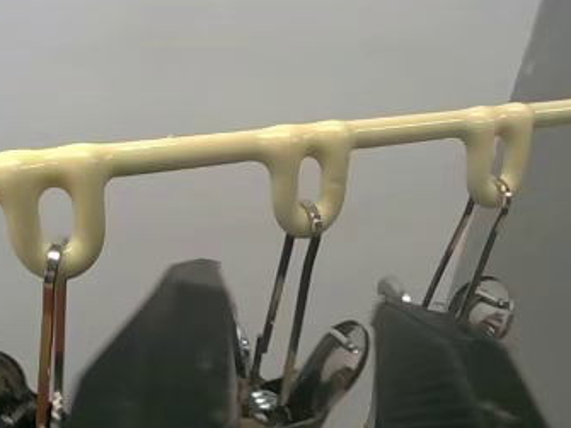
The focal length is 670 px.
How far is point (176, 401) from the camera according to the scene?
7.3cm

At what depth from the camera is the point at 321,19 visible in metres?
0.75

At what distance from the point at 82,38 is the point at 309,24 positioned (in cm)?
24.1

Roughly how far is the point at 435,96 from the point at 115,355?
805 mm

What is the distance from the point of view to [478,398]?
2.96 inches

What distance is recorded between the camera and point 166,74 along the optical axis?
70.7cm

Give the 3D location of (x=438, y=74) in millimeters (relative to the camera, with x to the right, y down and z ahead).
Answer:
(182, -166, 833)

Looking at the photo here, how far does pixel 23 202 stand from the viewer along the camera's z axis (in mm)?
117

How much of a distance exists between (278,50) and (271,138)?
62.6cm

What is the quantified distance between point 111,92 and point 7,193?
60.2 cm

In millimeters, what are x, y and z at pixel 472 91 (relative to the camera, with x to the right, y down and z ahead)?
(230, -150, 858)

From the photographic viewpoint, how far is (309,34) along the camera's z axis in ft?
2.47

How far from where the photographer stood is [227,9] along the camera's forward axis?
27.85 inches

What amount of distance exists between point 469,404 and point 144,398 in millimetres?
36

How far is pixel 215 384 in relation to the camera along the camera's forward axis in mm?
76

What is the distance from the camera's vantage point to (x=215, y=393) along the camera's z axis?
75 millimetres

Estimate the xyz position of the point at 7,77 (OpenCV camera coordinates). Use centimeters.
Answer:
(-27.0, -13.2, 65.0)
